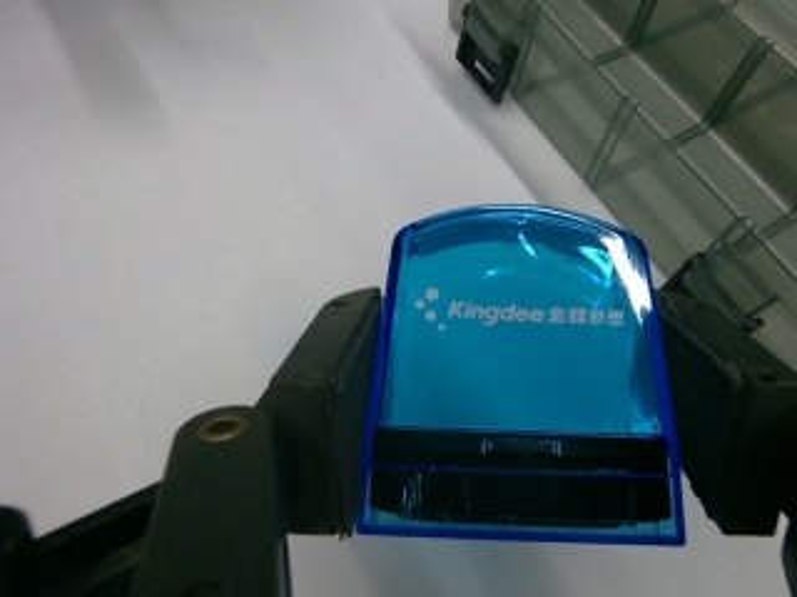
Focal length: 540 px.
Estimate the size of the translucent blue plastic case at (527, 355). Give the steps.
True span ≈ 5.3 cm
Edges: (521, 539), (532, 208)
Apparent span = √((532 − 521)² + (539 − 208)²) = 331 px
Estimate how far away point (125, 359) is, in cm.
15.2
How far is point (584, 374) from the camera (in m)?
0.081
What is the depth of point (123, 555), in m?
0.059
